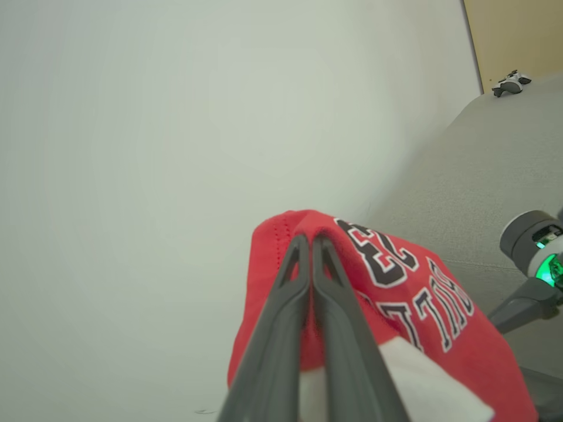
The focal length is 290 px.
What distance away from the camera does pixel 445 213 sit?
1.874 feet

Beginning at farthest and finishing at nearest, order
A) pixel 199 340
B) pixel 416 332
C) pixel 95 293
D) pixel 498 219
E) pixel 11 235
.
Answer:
pixel 199 340 → pixel 95 293 → pixel 11 235 → pixel 498 219 → pixel 416 332

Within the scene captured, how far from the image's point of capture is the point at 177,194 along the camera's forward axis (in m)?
0.706

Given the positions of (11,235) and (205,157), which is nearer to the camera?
(11,235)

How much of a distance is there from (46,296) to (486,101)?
4.887 feet

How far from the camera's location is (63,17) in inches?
23.14

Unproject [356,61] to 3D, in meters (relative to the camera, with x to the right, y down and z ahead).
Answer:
(0.280, -0.554, 1.040)

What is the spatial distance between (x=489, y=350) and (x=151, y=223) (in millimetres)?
686

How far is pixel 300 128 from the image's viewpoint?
898mm

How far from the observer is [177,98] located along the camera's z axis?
0.702 m

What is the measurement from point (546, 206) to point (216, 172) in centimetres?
71.0

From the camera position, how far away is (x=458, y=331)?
110 millimetres

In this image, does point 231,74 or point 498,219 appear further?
point 231,74

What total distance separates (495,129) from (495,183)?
0.348 metres

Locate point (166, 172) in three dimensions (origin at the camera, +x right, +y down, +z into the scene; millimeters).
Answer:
(-263, -90, 694)

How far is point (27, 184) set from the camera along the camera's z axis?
22.33 inches

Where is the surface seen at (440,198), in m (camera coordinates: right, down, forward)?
(0.369, -0.030, 0.621)

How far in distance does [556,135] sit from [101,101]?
103.3 centimetres

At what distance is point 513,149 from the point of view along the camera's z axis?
0.634 m

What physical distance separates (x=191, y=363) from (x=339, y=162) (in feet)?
2.481

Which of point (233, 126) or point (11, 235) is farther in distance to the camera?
point (233, 126)

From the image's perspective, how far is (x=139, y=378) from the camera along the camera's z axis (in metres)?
0.654

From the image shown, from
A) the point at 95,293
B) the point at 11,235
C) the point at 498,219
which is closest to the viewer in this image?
the point at 498,219
